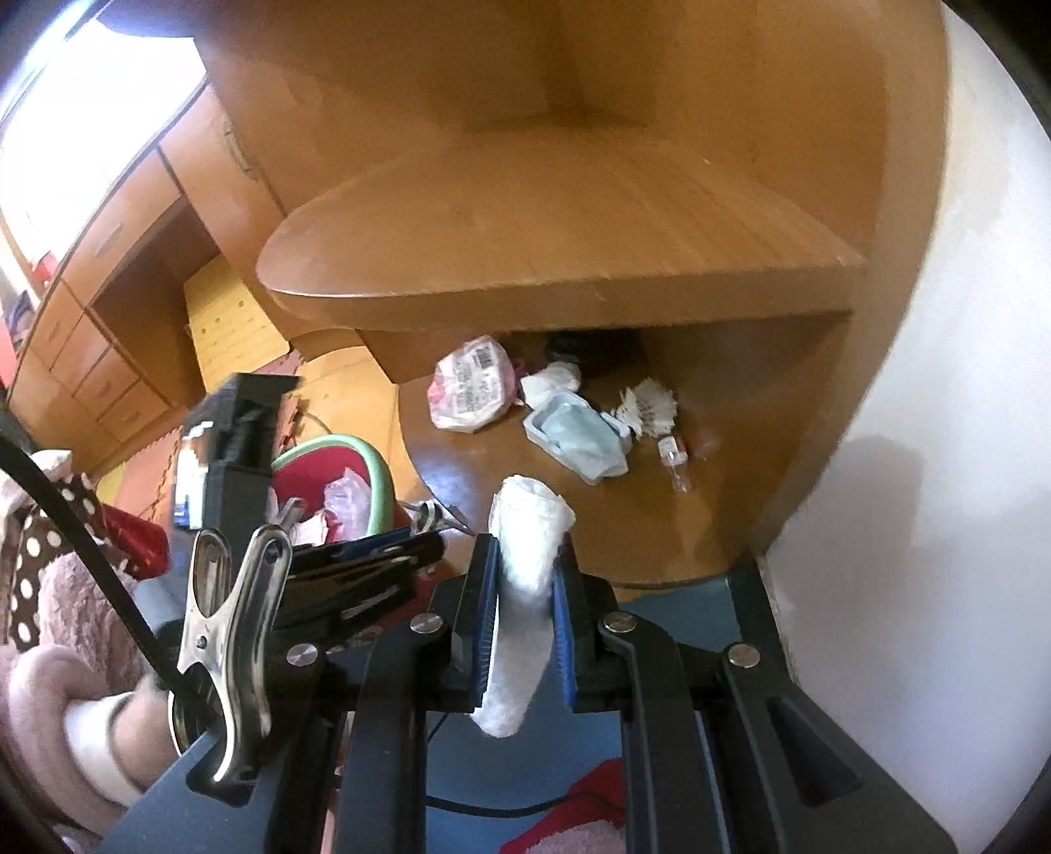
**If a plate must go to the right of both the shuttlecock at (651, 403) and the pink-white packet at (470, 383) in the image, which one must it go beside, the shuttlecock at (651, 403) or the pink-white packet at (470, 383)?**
The shuttlecock

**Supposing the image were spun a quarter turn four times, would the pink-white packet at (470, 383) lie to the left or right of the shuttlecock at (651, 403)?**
Left

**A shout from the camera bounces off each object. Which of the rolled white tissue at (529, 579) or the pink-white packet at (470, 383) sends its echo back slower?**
The pink-white packet

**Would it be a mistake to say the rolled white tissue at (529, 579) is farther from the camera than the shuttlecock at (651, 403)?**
Yes

